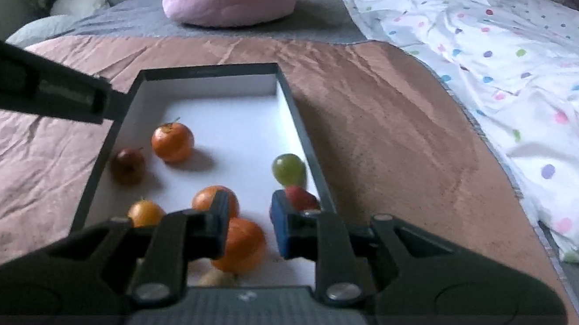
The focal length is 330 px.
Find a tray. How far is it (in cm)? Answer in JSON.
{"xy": [208, 70], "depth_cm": 40.5}
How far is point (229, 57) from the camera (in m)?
0.51
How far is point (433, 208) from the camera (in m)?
0.25
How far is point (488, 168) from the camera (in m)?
0.29
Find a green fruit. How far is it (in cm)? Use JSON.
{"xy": [287, 168], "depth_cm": 27.2}
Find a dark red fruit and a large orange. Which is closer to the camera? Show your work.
Dark red fruit: pixel (128, 166), depth ≈ 26.7 cm
Large orange: pixel (244, 246), depth ≈ 19.0 cm
Compare the depths: 19.0 < 26.7
Closer: large orange
